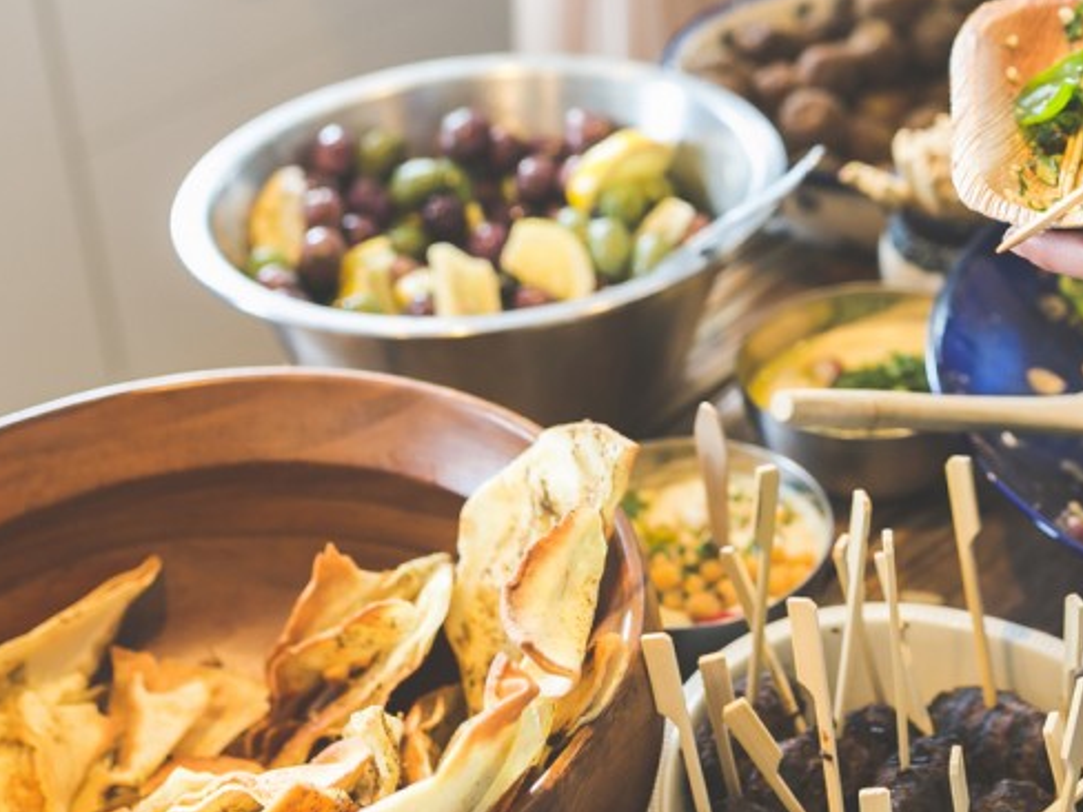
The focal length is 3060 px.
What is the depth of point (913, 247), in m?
1.436
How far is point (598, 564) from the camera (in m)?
1.057
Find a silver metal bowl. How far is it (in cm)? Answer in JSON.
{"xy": [518, 342], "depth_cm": 127.2}
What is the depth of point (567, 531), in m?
1.055
